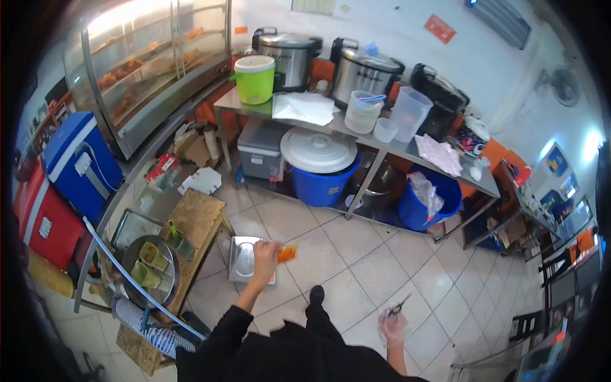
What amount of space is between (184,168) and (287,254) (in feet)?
4.62

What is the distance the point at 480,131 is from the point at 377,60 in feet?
2.90

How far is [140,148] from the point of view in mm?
677

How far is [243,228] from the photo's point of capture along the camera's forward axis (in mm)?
1399

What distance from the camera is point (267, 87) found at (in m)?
0.92

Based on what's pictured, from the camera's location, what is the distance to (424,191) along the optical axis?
1.13 meters

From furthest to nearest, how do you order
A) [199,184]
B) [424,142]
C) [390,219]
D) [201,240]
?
[390,219] > [199,184] > [424,142] > [201,240]

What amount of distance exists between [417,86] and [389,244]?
1160 millimetres

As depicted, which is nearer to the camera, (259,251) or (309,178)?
(259,251)

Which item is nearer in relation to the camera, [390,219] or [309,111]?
[309,111]

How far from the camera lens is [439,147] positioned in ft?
3.37

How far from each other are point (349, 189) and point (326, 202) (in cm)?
20.3

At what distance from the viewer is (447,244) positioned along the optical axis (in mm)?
1479

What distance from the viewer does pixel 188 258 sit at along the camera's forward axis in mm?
815

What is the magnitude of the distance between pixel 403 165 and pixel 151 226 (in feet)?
6.64

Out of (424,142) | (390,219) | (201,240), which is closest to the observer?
(201,240)

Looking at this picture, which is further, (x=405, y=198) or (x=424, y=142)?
(x=405, y=198)

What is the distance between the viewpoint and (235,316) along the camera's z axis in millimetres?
367

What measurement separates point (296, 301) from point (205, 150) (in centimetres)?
140.7

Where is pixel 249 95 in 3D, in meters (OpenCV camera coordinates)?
(-0.334, -0.508, 0.907)

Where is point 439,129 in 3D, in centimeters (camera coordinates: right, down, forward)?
(87.8, -43.1, 110.3)

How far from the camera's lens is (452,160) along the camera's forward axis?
90.7 cm

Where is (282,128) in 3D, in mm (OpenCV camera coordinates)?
(-209, -444, 1323)
